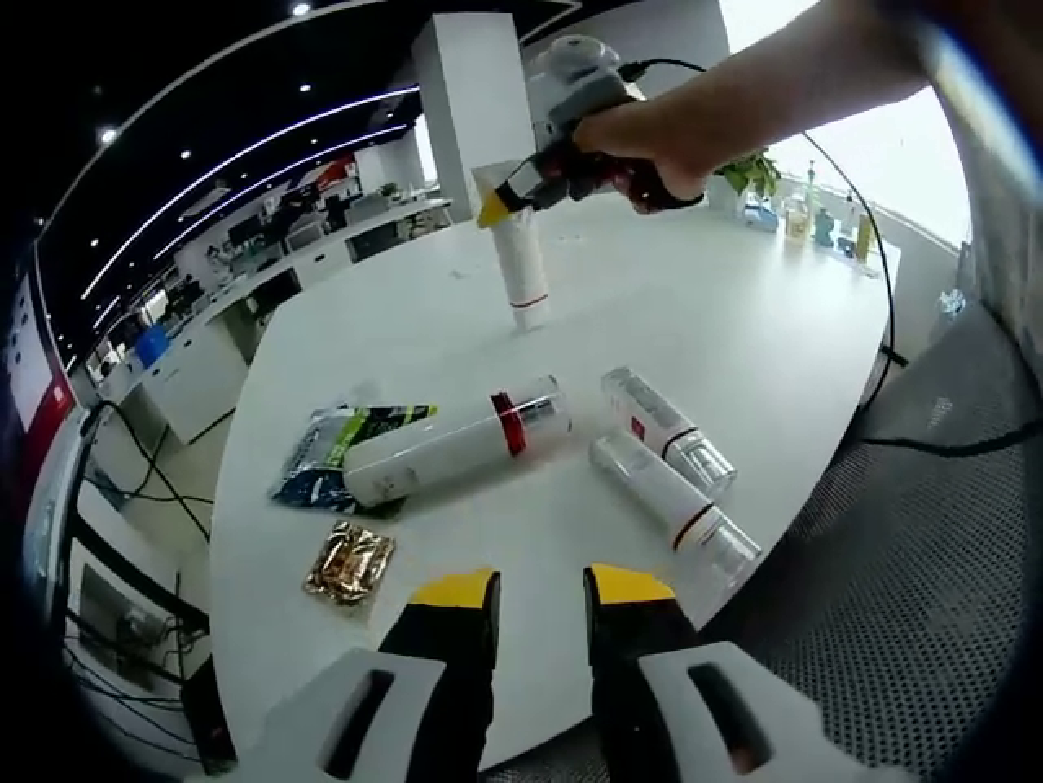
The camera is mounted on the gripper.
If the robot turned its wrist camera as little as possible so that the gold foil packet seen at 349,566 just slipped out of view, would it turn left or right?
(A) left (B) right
(B)

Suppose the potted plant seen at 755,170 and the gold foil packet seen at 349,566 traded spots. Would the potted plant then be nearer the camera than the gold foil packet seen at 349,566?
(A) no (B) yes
(B)

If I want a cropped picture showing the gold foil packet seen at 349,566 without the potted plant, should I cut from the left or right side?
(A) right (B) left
(A)

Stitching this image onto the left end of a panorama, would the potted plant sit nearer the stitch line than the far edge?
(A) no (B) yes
(B)

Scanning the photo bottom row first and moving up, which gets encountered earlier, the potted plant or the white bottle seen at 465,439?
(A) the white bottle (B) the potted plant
(A)

